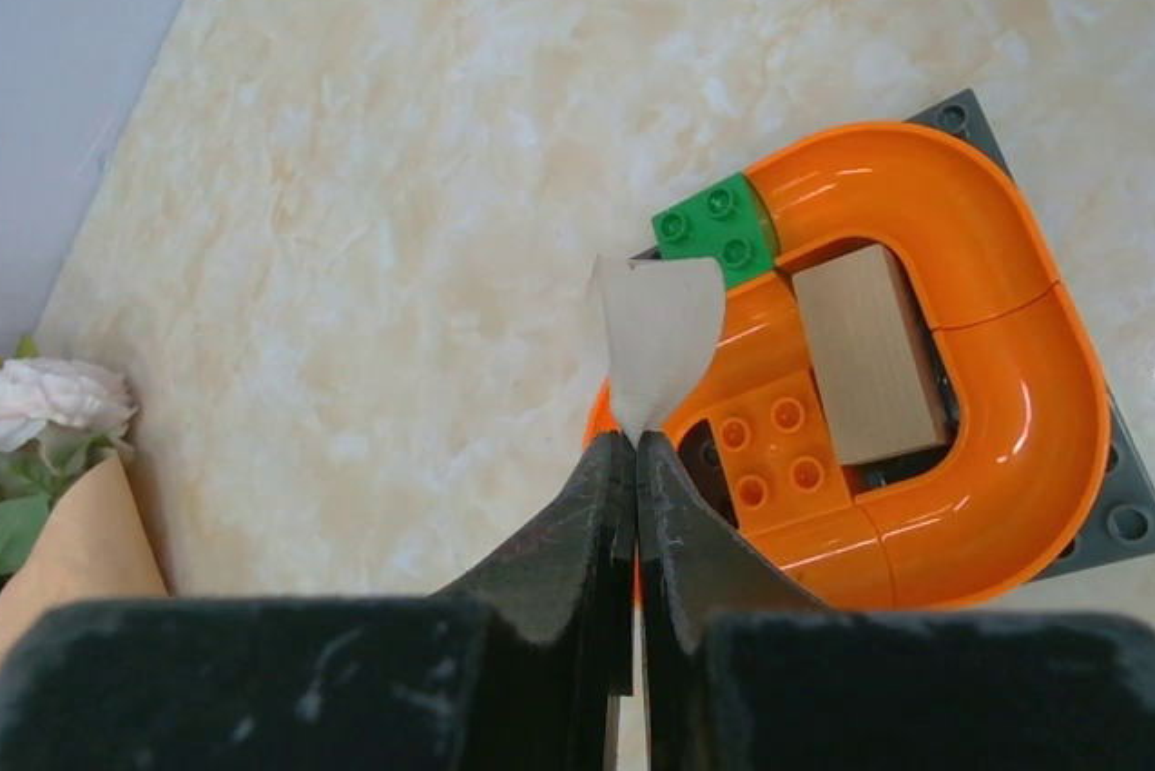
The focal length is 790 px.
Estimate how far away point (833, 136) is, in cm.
21.2
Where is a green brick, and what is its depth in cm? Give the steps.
Location: (715, 225)
Edges: (693, 194), (738, 284)
Size in pixels = √((738 − 693)² + (284 − 194)²) = 101 px
Physical size ≈ 3.0 cm
Distance = focal length × physical size / size in pixels = 790 × 3.0 / 101 = 23.5 cm
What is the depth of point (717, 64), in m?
0.27
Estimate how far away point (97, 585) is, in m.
0.34
